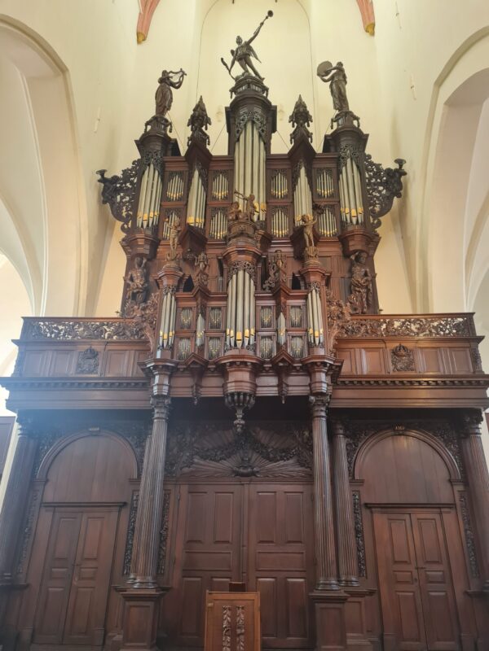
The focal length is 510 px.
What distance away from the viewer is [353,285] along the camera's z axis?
9.99 meters

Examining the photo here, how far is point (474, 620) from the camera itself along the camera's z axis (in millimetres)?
7414

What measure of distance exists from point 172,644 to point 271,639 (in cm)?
147

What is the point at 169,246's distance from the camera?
1057 cm

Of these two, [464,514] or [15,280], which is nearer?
[464,514]

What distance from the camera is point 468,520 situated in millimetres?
7949

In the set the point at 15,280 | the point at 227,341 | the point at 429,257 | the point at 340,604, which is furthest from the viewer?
the point at 15,280

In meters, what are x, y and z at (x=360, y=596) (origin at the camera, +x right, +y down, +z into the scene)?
(1.61, 3.76, 7.04)

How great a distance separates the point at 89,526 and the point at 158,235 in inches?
228

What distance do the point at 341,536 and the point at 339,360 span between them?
2675mm

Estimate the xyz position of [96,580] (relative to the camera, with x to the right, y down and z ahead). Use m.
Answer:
(-2.32, 4.01, 7.94)

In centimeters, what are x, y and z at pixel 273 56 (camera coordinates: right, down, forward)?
(83, -771, 1450)

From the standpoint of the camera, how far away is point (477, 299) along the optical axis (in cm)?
1448

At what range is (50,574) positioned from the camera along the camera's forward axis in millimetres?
8000

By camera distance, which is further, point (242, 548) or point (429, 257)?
point (429, 257)

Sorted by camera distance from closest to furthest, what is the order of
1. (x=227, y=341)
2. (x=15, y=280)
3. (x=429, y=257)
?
(x=227, y=341), (x=429, y=257), (x=15, y=280)

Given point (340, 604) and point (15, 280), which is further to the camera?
point (15, 280)

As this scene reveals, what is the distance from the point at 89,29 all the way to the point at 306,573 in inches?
451

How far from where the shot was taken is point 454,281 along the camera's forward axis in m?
10.1

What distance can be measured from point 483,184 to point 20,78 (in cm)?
930

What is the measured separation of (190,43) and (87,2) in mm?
4600

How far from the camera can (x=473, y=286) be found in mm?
11938

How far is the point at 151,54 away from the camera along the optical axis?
14.6m
